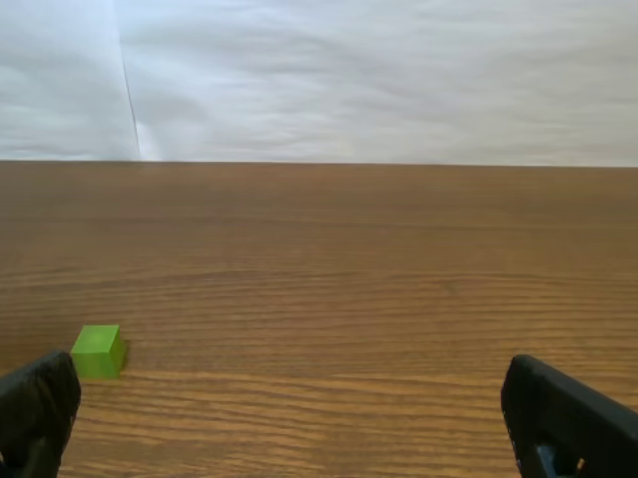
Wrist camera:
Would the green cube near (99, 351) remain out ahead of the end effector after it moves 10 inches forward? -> no
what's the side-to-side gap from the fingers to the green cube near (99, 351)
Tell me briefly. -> Around 5.4 inches to the left.
